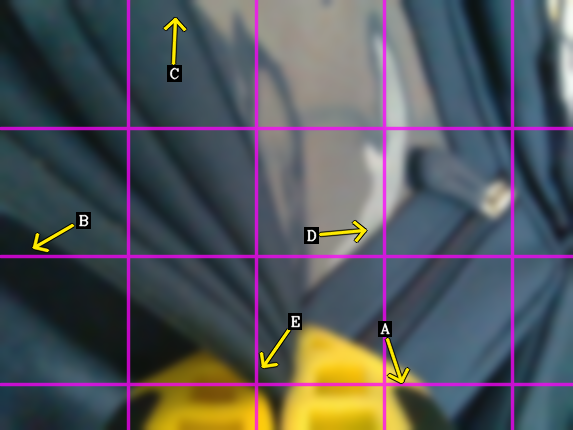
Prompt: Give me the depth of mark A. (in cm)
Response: approx. 6.4 centimetres

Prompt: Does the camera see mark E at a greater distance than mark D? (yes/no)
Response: no

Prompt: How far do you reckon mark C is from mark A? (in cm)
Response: approx. 7.7 centimetres

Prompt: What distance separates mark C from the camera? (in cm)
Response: approx. 6.2 centimetres

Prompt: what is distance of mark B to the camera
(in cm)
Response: approx. 6.9 centimetres

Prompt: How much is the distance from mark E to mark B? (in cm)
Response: approx. 5.1 centimetres

